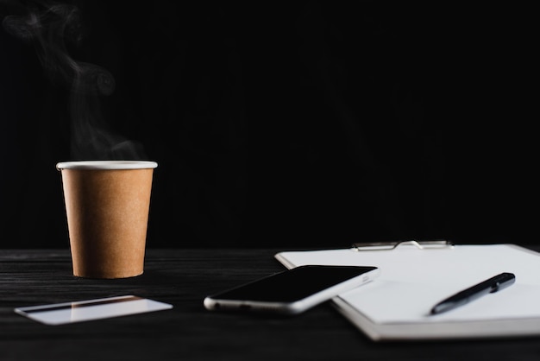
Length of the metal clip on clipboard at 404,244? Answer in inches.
3.7 in.
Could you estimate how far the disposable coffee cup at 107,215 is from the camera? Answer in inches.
28.9 in.
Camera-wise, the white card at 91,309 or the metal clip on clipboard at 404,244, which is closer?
The white card.
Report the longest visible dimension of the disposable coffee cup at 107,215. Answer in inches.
3.6 in.
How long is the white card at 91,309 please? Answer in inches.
4.1 in.
